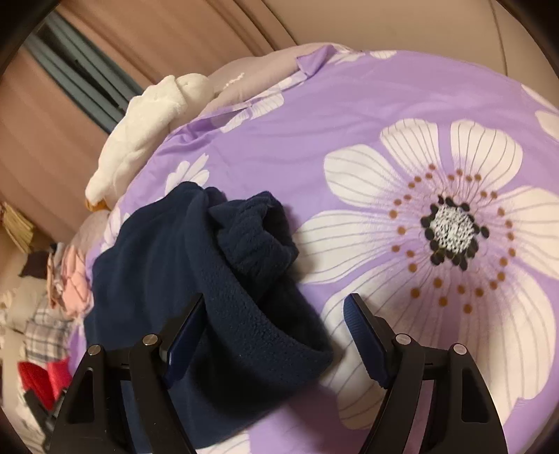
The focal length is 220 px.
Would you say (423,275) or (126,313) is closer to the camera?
(423,275)

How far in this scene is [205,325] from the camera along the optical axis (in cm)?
10.1

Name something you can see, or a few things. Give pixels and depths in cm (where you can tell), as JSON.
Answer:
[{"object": "purple floral quilt", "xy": [367, 104], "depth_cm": 20.2}, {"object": "navy fleece garment", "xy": [196, 279]}, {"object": "big white flowers", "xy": [450, 227], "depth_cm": 10.0}, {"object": "pinkish curtain", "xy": [63, 147]}]

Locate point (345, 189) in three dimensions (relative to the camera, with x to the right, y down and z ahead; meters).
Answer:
(0.050, -0.039, 0.157)

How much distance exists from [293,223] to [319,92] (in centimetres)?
25.3

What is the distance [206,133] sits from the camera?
0.432m

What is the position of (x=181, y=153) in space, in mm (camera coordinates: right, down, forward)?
(-237, -209, 448)

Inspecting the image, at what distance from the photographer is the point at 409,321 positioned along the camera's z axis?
9.1 centimetres

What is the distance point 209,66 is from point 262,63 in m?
0.681

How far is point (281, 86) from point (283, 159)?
0.980 feet

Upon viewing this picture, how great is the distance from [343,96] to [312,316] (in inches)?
10.92

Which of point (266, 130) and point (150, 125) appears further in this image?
point (150, 125)

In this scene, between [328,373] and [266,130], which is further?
[266,130]

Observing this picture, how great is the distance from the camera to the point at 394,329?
0.094 m

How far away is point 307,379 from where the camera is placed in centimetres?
8.9

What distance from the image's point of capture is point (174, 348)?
69 millimetres

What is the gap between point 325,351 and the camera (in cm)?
10.1

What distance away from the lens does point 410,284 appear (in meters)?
0.100
